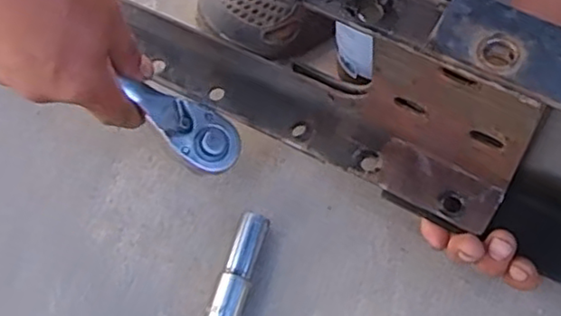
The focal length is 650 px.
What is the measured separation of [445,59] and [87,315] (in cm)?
28.1

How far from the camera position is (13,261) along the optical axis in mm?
438

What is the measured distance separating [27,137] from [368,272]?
10.27 inches

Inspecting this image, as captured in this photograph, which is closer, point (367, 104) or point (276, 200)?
point (367, 104)

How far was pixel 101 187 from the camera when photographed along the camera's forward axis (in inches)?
18.04

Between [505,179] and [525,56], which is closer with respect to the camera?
[525,56]

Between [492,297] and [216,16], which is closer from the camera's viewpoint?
[492,297]

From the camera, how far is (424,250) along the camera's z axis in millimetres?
413

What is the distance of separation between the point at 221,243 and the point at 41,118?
168mm

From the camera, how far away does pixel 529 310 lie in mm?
388

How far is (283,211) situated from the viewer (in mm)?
437

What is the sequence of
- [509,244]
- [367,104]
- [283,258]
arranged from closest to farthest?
[509,244] → [367,104] → [283,258]

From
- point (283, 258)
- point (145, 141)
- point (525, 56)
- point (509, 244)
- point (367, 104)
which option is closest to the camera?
point (525, 56)

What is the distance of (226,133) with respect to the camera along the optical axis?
1.373 ft

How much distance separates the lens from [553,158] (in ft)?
1.067

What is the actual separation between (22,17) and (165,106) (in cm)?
10.9

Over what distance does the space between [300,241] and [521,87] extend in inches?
8.55

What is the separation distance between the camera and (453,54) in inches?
9.83

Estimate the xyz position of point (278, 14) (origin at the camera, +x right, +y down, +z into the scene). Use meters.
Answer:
(-0.001, -0.105, 0.477)

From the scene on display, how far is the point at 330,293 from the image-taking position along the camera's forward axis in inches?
16.07

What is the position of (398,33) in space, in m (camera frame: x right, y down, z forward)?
(0.048, -0.050, 0.260)

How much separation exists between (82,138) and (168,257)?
114mm

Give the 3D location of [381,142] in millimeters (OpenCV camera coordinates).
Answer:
(62, -9, 392)
